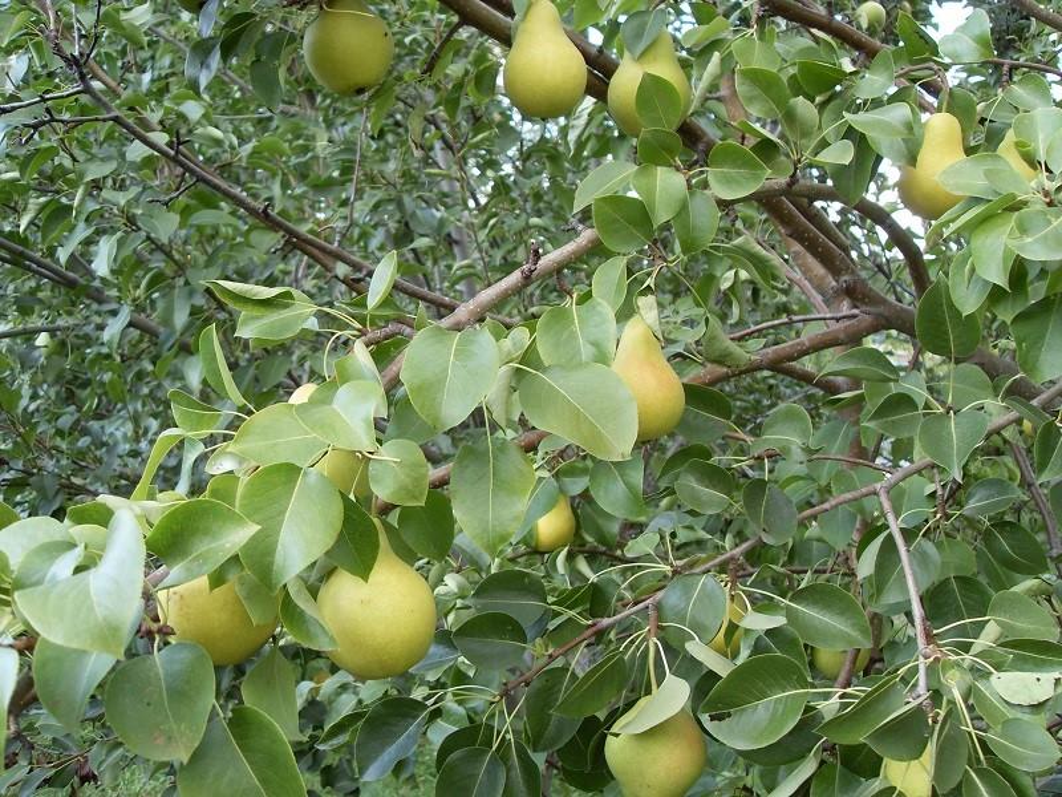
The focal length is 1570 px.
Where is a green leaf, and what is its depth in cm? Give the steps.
Pixel: (93, 595)
Endpoints: (52, 640), (142, 535)
Size in the image = √((142 − 52)² + (640 − 535)²) = 138 px
True size ≈ 6.5 cm
Distance from the camera = focal length × true size ÷ size in the image = 1570 × 6.5 ÷ 138 = 73.9 cm
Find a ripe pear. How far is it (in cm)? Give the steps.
Pixel: (379, 617)
Endpoints: (372, 679), (379, 522)
Size in the image = √((379 − 372)² + (679 − 522)²) = 157 px
True size ≈ 9.7 cm
Distance from the camera = focal length × true size ÷ size in the image = 1570 × 9.7 ÷ 157 = 97.0 cm
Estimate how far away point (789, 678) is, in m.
0.953
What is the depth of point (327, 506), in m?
0.847
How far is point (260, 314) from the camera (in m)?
1.073
